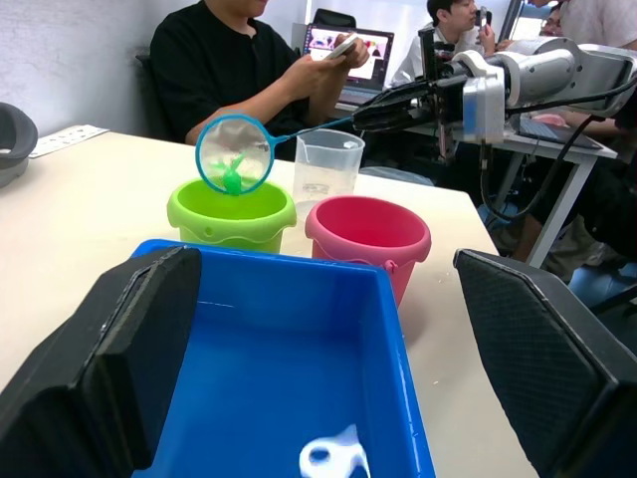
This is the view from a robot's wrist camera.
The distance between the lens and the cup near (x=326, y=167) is 546 millimetres.
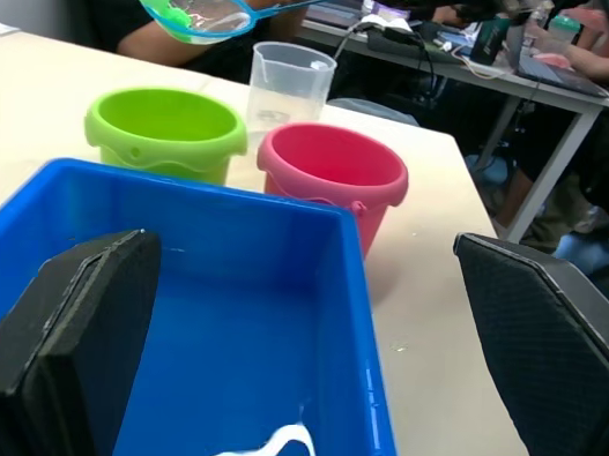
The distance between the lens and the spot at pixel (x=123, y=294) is 75 millimetres.
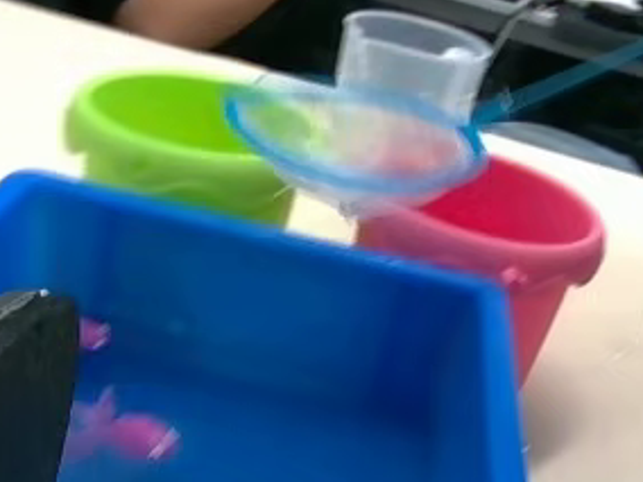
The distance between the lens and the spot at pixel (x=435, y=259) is 358 millimetres.
